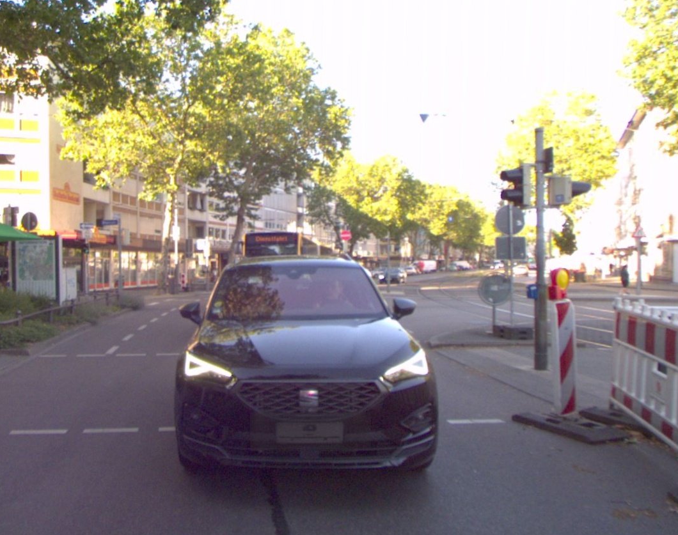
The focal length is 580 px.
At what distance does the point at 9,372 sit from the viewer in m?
8.46

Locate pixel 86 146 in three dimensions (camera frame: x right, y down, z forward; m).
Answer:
(-13.68, -6.49, 29.19)

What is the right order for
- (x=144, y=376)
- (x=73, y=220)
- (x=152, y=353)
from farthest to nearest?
(x=73, y=220) > (x=152, y=353) > (x=144, y=376)

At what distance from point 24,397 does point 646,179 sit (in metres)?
63.5

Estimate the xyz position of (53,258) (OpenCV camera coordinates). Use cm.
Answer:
(-822, -27, 1530)

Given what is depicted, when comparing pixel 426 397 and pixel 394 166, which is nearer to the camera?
pixel 426 397

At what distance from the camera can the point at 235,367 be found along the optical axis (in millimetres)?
3836

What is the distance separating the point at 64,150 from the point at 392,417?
28.1 metres

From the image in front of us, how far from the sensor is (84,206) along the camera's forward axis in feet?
113

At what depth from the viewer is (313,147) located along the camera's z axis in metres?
44.1

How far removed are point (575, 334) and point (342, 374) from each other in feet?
9.06

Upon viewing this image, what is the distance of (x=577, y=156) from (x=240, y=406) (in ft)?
191

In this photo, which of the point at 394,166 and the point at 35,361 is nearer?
the point at 35,361

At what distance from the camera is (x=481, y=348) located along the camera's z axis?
11.3 meters

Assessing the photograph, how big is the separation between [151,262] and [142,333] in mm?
34585

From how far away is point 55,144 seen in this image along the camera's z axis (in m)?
30.4

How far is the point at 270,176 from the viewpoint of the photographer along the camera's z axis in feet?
160

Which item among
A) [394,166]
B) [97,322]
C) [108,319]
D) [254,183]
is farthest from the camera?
[394,166]

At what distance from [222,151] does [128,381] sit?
71.9 ft

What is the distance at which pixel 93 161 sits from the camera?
2995cm

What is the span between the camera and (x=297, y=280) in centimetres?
533

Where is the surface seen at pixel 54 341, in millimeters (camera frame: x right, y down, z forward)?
(-5973, 1540, 11144)
